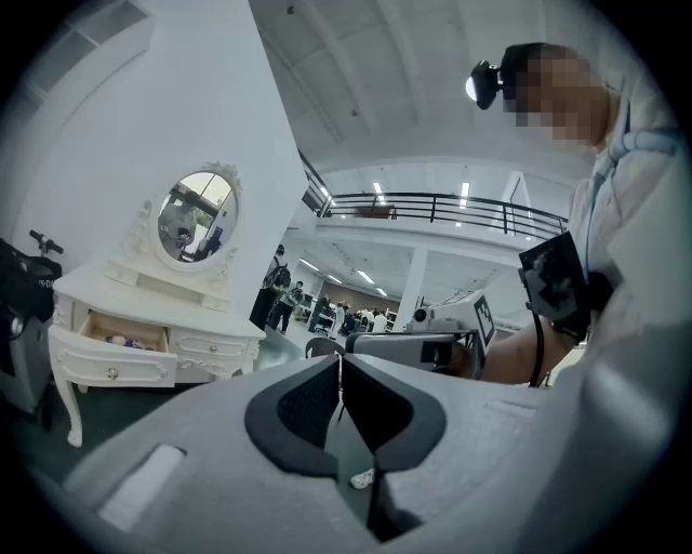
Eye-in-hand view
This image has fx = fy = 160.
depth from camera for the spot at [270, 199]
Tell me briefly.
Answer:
Roughly 112 cm.
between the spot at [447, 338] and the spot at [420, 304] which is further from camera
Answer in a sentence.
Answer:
The spot at [420, 304] is the farther one.
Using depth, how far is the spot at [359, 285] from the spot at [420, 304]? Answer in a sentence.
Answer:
They're about 369 cm apart.
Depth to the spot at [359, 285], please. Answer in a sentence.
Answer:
I'd say 595 cm.
